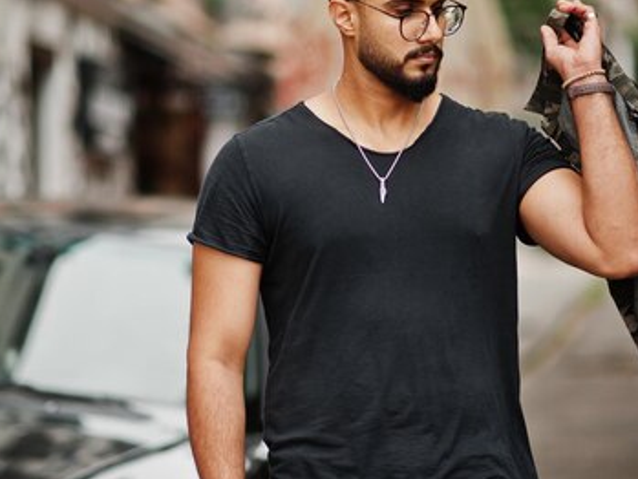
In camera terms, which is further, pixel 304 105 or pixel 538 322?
pixel 538 322

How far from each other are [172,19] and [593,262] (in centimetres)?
2051

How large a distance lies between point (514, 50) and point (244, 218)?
5979 centimetres

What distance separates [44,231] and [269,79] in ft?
71.5

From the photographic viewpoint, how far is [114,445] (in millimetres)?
5015

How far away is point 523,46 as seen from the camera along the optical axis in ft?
207

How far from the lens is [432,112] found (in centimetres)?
336

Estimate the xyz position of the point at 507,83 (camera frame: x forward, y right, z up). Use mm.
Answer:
(60850, 5904, 4900)

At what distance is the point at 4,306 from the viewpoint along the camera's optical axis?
5.87 metres

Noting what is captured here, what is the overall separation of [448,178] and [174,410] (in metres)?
2.26

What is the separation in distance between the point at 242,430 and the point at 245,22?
78.0 ft

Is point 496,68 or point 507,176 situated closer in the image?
point 507,176

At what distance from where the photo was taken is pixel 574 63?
334 centimetres

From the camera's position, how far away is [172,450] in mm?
4947

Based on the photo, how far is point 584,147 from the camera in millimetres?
3250

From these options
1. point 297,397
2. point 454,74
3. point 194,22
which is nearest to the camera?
point 297,397

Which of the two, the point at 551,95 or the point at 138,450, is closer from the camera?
the point at 551,95

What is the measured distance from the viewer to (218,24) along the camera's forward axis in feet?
85.1

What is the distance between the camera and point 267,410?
3.29 metres

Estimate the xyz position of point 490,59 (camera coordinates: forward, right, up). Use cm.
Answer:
(5246, 464, 487)

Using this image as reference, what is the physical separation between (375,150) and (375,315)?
29cm

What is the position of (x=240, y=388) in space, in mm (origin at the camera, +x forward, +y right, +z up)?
(3309, -134, -254)

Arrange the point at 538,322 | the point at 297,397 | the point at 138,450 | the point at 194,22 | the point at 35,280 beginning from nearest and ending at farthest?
the point at 297,397, the point at 138,450, the point at 35,280, the point at 538,322, the point at 194,22
